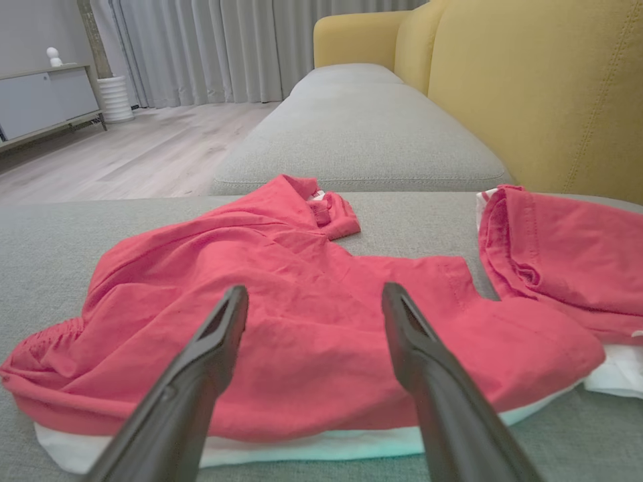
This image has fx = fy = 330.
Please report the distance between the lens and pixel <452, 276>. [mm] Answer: 222 millimetres.
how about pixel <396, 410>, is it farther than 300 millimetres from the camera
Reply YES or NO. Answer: NO.
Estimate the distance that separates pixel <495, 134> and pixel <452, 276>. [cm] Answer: 61.1 centimetres.
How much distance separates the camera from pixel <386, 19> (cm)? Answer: 230.9 centimetres.
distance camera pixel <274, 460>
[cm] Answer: 14.2 centimetres.
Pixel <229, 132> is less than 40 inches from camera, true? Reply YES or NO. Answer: NO.
